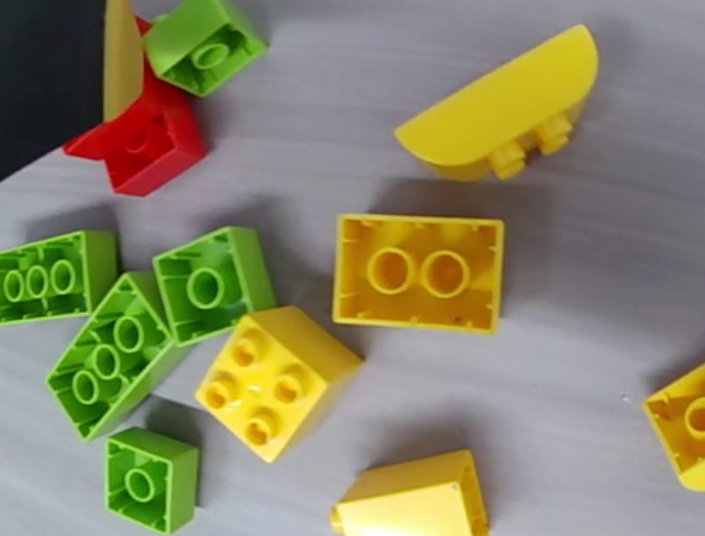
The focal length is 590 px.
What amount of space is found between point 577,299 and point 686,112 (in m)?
0.074

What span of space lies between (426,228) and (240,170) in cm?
7.6

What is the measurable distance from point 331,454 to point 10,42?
0.536ft

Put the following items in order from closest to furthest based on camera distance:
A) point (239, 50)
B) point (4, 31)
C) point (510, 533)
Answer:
point (4, 31) < point (510, 533) < point (239, 50)

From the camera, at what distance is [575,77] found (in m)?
0.145

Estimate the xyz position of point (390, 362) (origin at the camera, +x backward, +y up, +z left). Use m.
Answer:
(-0.192, -0.031, -0.012)

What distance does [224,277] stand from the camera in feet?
0.614

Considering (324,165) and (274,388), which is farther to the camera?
(324,165)

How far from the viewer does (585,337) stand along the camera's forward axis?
0.571ft

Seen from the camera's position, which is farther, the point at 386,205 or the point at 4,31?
the point at 386,205

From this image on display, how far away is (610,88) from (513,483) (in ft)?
0.438

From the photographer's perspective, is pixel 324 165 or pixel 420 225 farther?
pixel 324 165

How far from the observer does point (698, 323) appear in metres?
0.163

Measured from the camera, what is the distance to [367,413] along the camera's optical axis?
0.195m

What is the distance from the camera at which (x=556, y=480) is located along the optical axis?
17.6 cm

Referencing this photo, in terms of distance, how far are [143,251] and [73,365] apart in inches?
2.08

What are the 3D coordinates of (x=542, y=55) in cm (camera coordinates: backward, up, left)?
(-14.7, 5.9, -5.1)

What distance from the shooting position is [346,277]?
0.174m

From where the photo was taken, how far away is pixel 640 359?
0.169 m

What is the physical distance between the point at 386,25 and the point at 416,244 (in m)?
0.081

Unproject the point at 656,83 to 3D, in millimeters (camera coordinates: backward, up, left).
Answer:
(-166, 63, -98)

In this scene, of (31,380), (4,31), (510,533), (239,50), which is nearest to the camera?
(4,31)

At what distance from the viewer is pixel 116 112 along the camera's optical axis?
11.8cm
